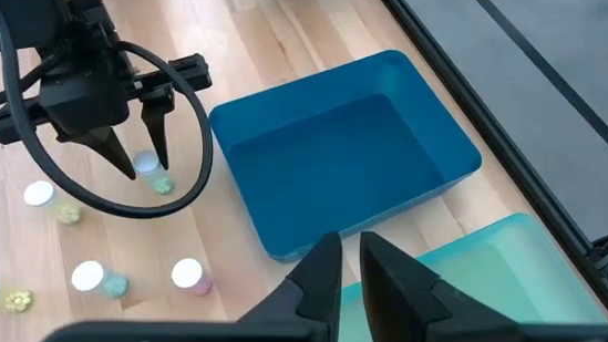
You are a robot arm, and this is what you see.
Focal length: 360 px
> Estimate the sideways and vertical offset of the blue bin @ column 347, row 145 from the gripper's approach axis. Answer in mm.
right by 35 mm and down by 47 mm
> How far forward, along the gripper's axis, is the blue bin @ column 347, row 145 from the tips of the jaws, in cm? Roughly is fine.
36 cm
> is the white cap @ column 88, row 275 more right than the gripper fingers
no
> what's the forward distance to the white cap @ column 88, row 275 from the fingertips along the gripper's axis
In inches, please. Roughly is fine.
7 in
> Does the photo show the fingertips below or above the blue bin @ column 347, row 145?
below
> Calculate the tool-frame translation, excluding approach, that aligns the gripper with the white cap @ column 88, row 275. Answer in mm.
left by 204 mm and down by 118 mm
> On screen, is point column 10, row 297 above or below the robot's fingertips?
below
